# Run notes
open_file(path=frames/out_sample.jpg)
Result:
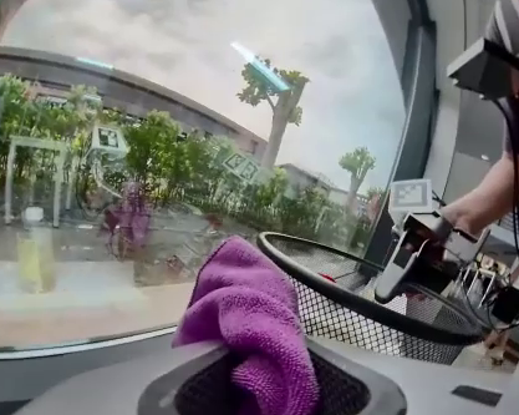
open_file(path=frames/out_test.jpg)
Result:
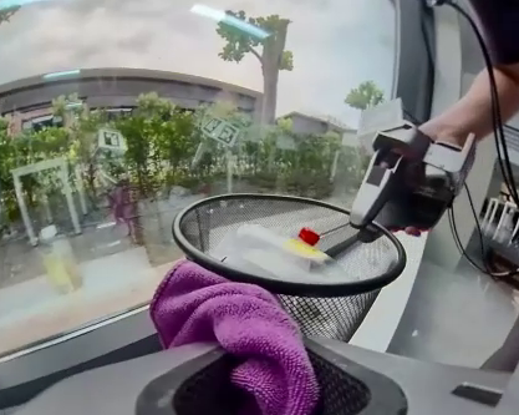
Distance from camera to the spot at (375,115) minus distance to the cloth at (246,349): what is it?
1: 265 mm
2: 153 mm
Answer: 2: 153 mm
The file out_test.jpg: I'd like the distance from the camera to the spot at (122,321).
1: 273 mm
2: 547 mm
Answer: 1: 273 mm
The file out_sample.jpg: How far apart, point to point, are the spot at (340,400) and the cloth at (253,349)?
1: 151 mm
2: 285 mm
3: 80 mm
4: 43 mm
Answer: 4: 43 mm
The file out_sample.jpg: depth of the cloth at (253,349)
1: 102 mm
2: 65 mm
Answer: 2: 65 mm
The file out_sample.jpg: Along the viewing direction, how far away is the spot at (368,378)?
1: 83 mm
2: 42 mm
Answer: 2: 42 mm
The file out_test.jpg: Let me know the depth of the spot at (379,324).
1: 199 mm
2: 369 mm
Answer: 2: 369 mm
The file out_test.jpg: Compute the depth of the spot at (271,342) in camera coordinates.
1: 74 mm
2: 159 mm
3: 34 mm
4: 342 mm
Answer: 1: 74 mm
